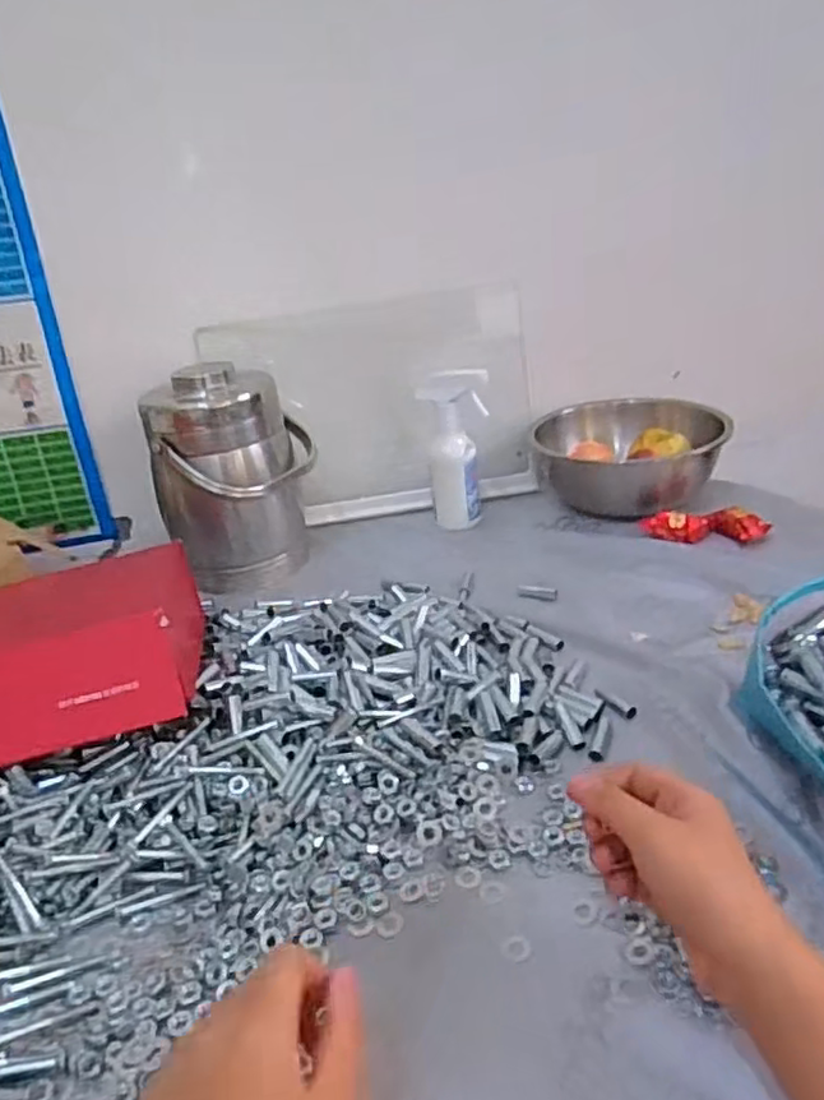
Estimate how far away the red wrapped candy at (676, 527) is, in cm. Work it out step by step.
Opposite edges: (640, 522), (711, 532)
True size ≈ 7.8 cm
Size in the image = √((711 − 640)² + (532 − 522)²) = 72 px
Focal length ≈ 780 px
Depth = focal length × true size / size in the image = 780 × 7.8 / 72 = 84.5 cm
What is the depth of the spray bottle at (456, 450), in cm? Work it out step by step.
Opposite edges: (451, 370), (455, 531)
True size ≈ 19.3 cm
Size in the image = √((455 − 451)² + (531 − 370)²) = 161 px
Depth = focal length × true size / size in the image = 780 × 19.3 / 161 = 93.5 cm
